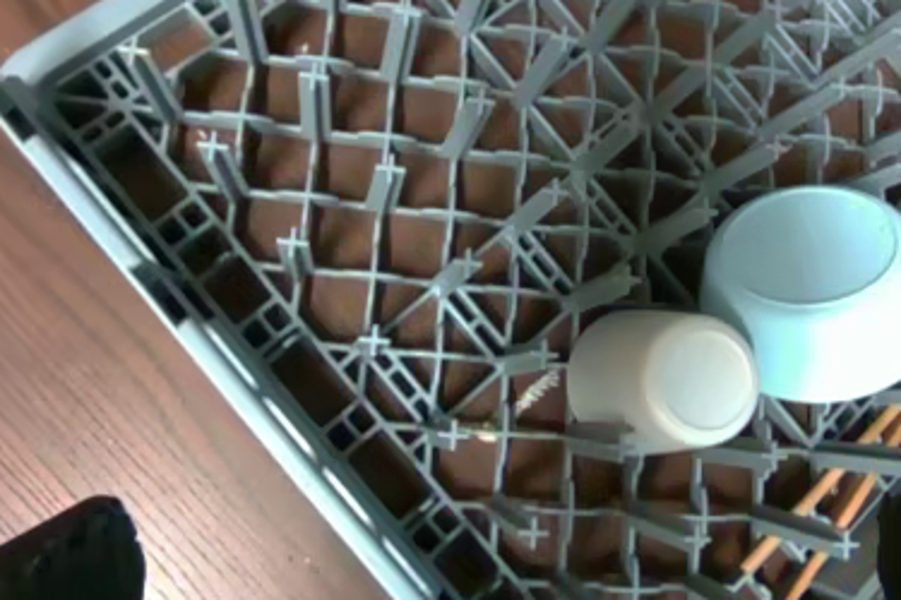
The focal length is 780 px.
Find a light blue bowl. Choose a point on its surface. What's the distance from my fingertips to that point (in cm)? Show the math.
Where the fingertips would meet: at (489, 533), depth ≈ 9.5 cm
Light blue bowl: at (815, 282), depth ≈ 36.7 cm
Forward = object depth - fingertip depth = 36.7 - 9.5 = 27.2 cm
Right of the fingertips ≈ 15.1 cm
Down from the fingertips ≈ -2.2 cm
Distance = √(forward² + right² + down²) = √(27.2² + 15.1² + (-2.2)²) = 31.2 cm
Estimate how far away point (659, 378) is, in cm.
33.8
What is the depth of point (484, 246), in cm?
43.1
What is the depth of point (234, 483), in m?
0.395
